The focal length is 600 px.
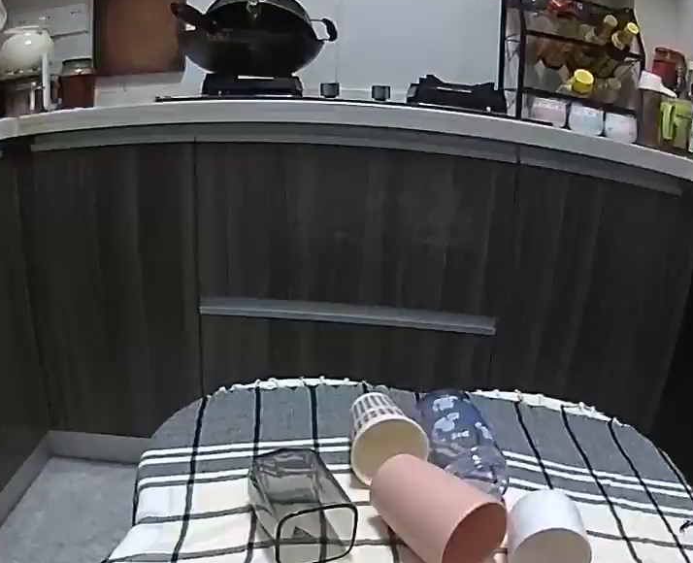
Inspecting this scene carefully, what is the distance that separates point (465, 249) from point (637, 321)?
1.305 feet

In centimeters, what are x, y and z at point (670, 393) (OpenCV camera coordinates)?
(68.5, 19.7, 110.7)

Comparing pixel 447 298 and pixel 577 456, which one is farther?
pixel 447 298

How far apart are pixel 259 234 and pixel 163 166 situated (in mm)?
222

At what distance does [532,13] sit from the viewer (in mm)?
1322

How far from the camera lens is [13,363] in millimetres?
1060

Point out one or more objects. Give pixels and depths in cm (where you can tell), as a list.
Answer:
- wok (254, 29): 113.8 cm
- cream cup (387, 435): 51.8 cm
- white counter (288, 121): 102.5 cm
- pink cup (441, 519): 40.0 cm
- white cup (547, 539): 39.3 cm
- square smoky clear cup (300, 510)

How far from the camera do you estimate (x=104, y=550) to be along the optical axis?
99.7 cm

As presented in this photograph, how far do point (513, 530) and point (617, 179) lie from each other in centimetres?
84.0

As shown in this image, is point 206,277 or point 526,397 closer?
point 526,397

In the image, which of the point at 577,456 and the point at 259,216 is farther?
the point at 259,216

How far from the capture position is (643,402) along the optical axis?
1.176 meters

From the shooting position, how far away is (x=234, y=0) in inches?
43.98

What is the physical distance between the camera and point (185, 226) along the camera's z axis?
109.9 cm

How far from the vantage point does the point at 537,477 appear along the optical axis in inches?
21.93

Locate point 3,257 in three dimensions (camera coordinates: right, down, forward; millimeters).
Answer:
(-656, -74, 1023)

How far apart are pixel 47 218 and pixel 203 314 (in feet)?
1.239

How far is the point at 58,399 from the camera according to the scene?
1209 millimetres
